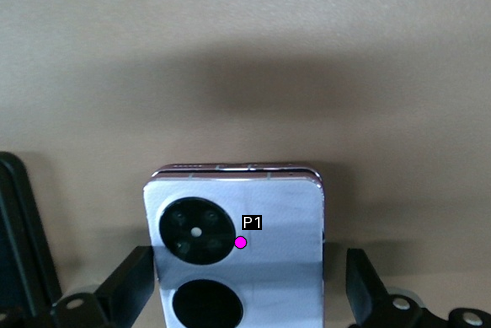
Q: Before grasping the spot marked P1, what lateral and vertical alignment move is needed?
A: Translate 0.1 inches to the left and 0.7 inches up.
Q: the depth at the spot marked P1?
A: 5.3 inches from the camera.
